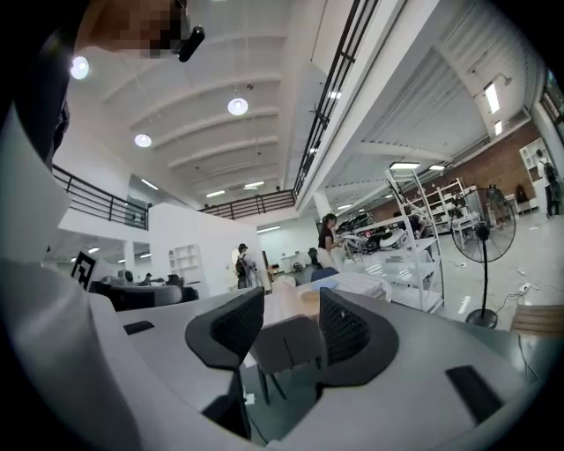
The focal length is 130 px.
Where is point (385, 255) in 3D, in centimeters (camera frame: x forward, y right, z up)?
(158.4, 139.0, -44.6)

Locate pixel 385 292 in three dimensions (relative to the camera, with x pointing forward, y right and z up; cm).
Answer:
(81.6, 76.5, -53.1)

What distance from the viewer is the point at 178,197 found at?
6110mm

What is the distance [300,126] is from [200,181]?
6.329 m

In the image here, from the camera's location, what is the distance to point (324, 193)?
334.3cm

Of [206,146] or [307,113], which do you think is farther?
[206,146]

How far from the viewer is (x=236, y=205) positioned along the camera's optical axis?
5.728 metres

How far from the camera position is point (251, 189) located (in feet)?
28.442

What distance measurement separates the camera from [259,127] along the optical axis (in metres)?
5.099

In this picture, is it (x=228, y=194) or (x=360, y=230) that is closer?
(x=360, y=230)

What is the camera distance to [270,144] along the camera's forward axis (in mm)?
5967

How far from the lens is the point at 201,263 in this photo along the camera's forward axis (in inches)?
138.64

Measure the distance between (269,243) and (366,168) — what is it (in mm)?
4853

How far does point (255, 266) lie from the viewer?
11.177 feet

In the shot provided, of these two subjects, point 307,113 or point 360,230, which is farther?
point 307,113

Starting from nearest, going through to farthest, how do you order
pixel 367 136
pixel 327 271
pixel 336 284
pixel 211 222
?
1. pixel 336 284
2. pixel 327 271
3. pixel 367 136
4. pixel 211 222

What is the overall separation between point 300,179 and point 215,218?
336.0 cm

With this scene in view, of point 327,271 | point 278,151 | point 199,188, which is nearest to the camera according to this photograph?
point 327,271

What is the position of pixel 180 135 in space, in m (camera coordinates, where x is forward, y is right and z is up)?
(3.939, -4.285, 3.605)

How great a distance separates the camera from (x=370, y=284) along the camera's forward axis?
34.14 inches

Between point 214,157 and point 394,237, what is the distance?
24.476 feet

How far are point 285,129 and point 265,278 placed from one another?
18.030 feet

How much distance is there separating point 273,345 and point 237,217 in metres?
5.554
